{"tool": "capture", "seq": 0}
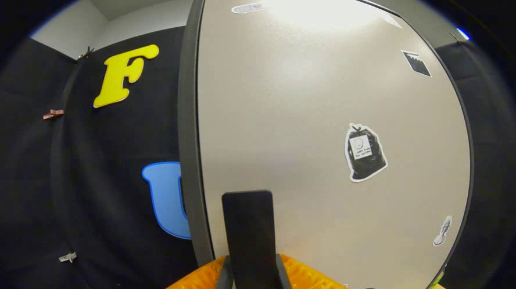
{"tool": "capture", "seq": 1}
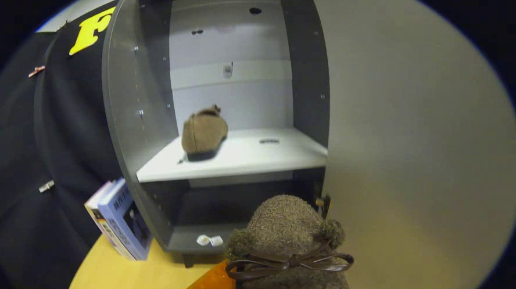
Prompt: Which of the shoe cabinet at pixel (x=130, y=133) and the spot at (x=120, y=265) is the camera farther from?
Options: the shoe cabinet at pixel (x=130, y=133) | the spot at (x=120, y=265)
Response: the spot at (x=120, y=265)

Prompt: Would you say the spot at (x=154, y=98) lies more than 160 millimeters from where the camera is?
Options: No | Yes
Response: Yes

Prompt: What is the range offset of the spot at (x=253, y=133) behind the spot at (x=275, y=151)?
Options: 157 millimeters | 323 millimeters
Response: 157 millimeters

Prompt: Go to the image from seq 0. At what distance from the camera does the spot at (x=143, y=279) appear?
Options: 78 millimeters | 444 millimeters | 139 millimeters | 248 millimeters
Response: 444 millimeters

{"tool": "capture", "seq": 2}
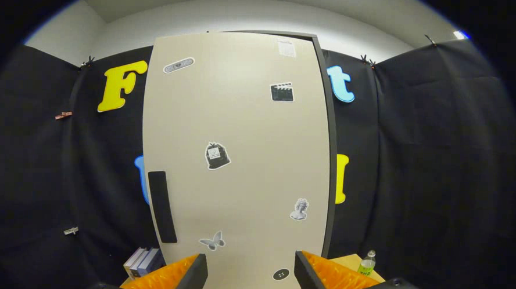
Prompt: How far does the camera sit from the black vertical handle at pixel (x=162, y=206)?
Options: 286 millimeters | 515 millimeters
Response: 286 millimeters

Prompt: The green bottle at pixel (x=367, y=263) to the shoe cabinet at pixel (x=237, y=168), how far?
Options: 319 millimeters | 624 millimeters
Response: 624 millimeters

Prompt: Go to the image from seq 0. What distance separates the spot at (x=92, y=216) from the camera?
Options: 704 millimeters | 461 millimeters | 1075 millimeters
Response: 461 millimeters

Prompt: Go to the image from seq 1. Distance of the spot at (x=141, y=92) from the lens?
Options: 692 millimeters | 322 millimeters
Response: 322 millimeters

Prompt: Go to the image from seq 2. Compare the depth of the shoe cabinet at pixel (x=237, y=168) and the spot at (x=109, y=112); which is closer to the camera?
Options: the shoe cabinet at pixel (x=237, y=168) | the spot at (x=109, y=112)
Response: the shoe cabinet at pixel (x=237, y=168)

